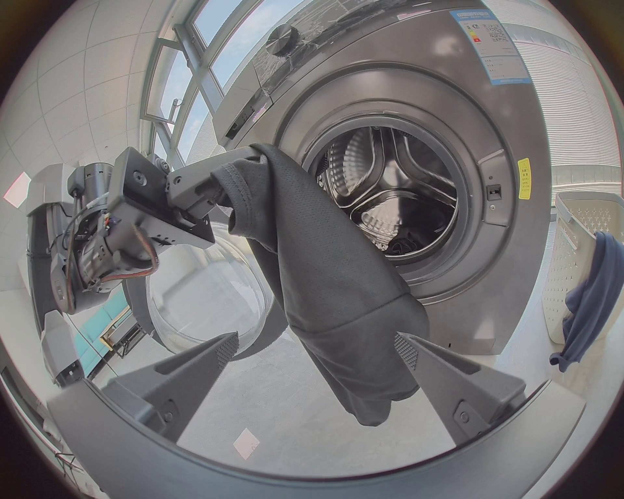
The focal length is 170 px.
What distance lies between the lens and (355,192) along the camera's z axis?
1.902 feet

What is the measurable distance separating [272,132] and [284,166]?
0.247 metres

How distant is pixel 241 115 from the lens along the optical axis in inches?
10.83

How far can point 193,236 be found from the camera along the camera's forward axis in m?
0.119

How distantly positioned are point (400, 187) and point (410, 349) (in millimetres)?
516

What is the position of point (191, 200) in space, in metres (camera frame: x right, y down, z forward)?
(-0.086, -0.034, 0.102)

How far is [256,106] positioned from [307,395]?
2.548ft

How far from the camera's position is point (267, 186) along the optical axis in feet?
0.329

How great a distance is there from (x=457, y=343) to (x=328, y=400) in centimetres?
39.7

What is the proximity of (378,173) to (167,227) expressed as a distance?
539 millimetres

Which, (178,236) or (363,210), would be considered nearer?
(178,236)

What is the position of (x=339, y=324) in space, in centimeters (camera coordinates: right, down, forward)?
(1.9, 5.5, 11.7)

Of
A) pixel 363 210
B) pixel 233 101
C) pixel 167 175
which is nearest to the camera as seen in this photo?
pixel 167 175

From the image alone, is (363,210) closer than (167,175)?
No

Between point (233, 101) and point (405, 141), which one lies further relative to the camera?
point (405, 141)

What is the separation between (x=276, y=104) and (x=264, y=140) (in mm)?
78

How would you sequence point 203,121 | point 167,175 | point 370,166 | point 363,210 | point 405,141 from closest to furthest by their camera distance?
point 167,175, point 405,141, point 370,166, point 363,210, point 203,121

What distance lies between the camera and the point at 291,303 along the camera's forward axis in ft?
0.410

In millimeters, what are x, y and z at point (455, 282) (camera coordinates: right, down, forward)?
(271, 63, 259)

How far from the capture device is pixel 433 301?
303 millimetres

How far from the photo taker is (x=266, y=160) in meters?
0.104

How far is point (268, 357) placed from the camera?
65.6 cm

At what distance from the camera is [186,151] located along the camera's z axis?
176.3cm
